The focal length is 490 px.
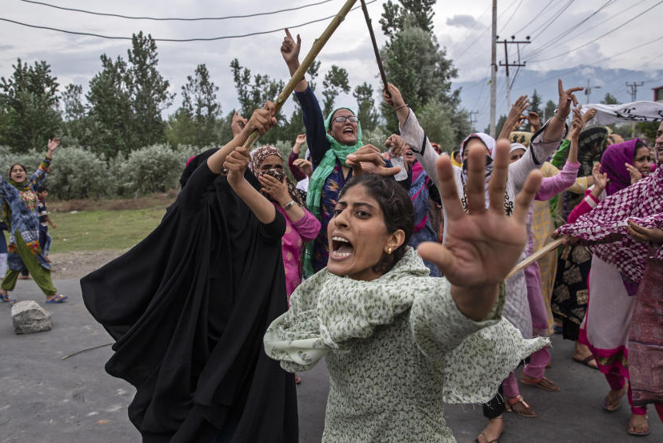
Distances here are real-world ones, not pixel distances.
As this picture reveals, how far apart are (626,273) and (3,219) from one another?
812cm

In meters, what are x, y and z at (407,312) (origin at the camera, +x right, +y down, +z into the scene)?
(0.24, 0.28, 1.52)

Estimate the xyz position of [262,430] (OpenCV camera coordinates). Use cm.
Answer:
(-33, 100, 235)

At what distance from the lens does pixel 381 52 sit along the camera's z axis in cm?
3302

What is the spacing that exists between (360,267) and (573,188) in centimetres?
434

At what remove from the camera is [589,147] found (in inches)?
225

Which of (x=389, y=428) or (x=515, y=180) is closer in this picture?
(x=389, y=428)

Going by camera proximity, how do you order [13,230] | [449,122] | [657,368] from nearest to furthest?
[657,368] < [13,230] < [449,122]

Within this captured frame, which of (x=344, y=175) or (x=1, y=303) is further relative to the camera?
(x=1, y=303)

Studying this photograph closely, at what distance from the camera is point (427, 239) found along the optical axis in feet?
12.8

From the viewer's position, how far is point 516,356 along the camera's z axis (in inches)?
61.7

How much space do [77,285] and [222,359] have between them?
23.2 ft

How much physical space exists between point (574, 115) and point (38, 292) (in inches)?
317

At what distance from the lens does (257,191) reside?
7.79ft

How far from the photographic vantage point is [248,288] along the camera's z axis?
2.47m

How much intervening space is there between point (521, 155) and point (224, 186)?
3145mm

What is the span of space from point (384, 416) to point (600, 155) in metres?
5.41

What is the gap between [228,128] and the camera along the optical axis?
168ft

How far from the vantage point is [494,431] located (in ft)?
11.1

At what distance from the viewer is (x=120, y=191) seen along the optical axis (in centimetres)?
2885

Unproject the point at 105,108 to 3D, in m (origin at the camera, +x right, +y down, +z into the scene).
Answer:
(-18.09, -9.05, 38.75)

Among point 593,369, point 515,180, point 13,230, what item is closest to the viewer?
point 515,180

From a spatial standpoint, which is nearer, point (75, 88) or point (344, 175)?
point (344, 175)
